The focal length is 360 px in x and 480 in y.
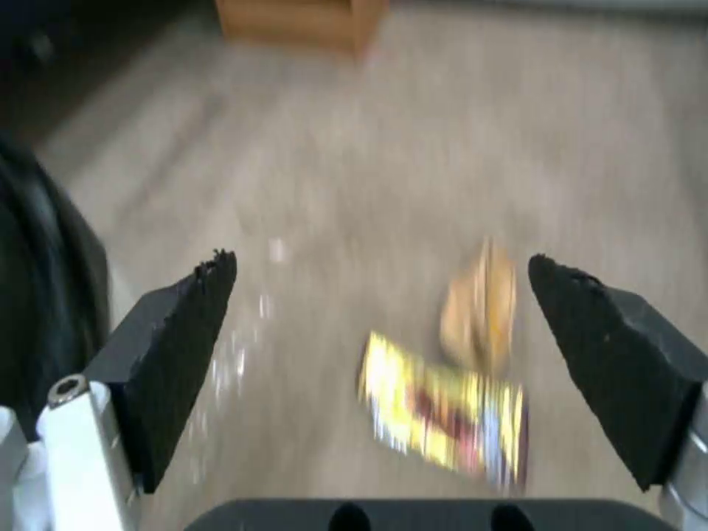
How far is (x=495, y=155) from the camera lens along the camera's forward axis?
709mm

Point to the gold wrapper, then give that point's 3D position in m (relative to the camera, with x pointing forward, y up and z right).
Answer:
[443, 408], at (0.446, -0.132, 0.109)

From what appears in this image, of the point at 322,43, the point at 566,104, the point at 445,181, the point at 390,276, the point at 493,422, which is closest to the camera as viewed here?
the point at 493,422

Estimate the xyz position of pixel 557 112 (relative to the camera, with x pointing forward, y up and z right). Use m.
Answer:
(0.773, 0.251, 0.438)

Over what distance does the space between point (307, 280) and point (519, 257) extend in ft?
1.12

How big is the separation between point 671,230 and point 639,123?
0.781 ft

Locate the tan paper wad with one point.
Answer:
(479, 311)

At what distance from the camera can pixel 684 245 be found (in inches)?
22.78

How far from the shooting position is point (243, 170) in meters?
0.72

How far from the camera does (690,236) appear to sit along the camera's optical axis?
0.59 metres

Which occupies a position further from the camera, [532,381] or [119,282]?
[119,282]

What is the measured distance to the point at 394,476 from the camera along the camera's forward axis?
42.2 cm

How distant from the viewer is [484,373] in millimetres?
459

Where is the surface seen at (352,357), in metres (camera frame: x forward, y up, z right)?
(0.502, -0.094, -0.004)

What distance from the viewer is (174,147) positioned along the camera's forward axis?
30.12 inches

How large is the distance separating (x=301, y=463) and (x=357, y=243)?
0.28m

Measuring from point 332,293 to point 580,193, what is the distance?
0.47m

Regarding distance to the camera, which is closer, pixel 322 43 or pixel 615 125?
pixel 615 125

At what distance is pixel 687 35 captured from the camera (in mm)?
912
